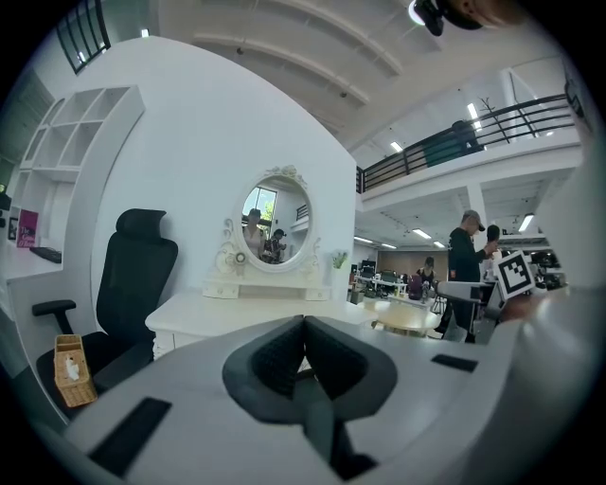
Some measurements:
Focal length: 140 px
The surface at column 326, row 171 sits 1136mm from the camera.
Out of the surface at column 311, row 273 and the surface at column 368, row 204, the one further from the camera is the surface at column 368, row 204.
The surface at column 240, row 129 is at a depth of 819mm.
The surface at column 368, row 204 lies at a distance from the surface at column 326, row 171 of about 2776mm.
